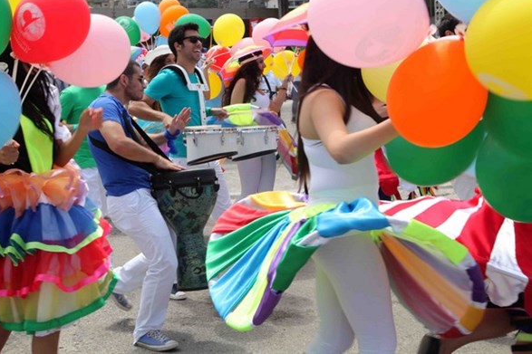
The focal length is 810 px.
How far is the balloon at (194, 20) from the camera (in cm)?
887.1
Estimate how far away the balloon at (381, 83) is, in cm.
303.1
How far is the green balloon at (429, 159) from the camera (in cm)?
280.3
